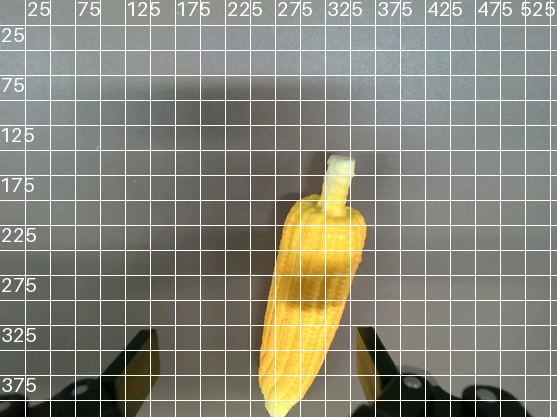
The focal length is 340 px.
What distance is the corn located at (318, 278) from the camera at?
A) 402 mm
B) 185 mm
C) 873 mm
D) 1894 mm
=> B) 185 mm
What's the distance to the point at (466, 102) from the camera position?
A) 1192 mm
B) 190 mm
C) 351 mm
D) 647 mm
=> B) 190 mm
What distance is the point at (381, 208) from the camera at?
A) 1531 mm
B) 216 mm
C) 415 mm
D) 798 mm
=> B) 216 mm
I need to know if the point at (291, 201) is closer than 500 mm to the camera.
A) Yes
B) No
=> A) Yes
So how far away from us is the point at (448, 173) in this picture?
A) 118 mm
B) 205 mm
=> B) 205 mm
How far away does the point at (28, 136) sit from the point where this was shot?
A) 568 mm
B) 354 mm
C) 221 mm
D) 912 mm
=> C) 221 mm
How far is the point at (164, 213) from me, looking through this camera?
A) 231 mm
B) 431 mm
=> A) 231 mm
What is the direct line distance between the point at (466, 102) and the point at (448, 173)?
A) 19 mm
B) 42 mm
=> B) 42 mm
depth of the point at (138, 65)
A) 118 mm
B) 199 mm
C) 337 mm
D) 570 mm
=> B) 199 mm
